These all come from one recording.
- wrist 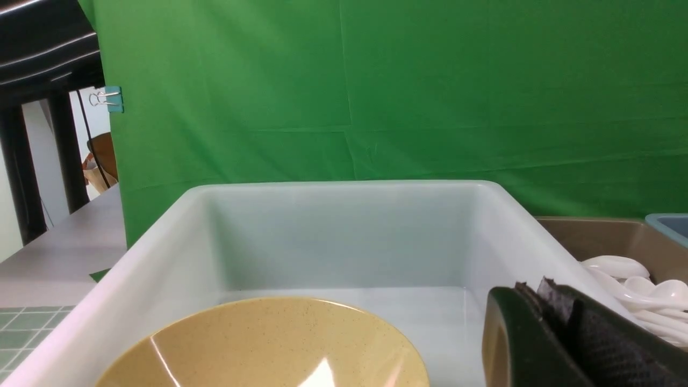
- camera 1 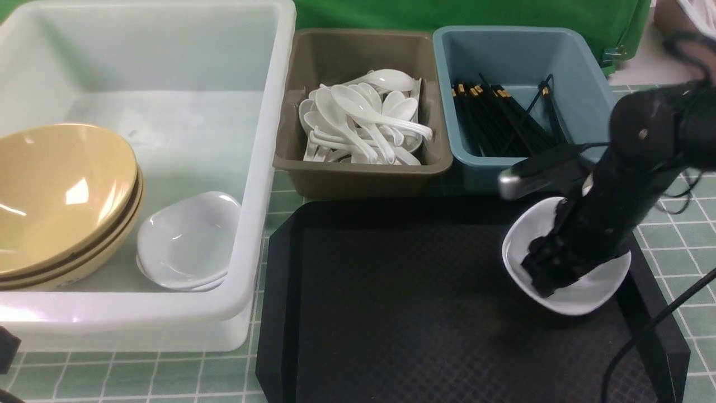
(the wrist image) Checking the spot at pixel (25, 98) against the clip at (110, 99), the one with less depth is the clip at (110, 99).
